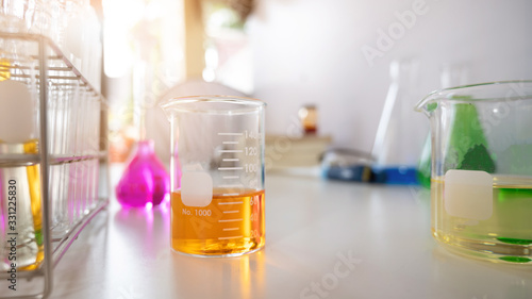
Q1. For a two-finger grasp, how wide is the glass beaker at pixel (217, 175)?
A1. Approx. 5.5 cm

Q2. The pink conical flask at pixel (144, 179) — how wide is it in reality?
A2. Approx. 6.0 cm

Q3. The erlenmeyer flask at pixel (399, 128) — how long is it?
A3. Approx. 15.1 cm

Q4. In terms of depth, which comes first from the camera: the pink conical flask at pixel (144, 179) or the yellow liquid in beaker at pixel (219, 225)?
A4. The yellow liquid in beaker

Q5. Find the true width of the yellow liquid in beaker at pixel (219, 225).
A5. Approx. 5.3 cm

